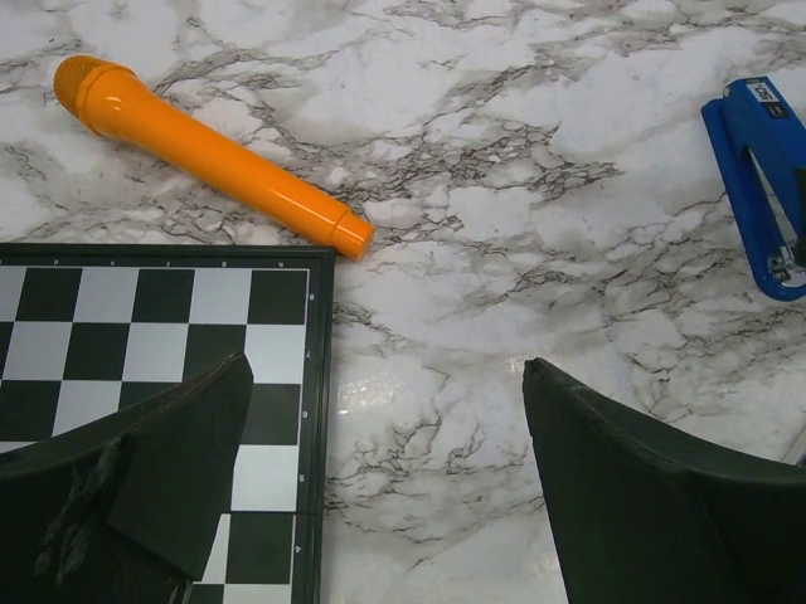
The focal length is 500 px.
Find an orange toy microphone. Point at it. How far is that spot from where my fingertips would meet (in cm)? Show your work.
Where the fingertips would meet: at (385, 370), depth: about 14.9 cm
Orange toy microphone: at (98, 91), depth: about 31.2 cm
Ahead = object depth - fingertip depth = 31.2 - 14.9 = 16.3 cm
Right of the fingertips: about -19.1 cm
Down from the fingertips: about -15.8 cm
Distance = sqrt(ahead^2 + right^2 + down^2) = sqrt(16.3^2 + (-19.1)^2 + (-15.8)^2) = 29.7 cm
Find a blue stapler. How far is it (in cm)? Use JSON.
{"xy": [757, 132], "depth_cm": 31.6}
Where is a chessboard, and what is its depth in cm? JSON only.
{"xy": [107, 326], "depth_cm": 29.7}
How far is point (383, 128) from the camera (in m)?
0.36
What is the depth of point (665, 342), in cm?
31.9
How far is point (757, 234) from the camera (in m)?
0.33
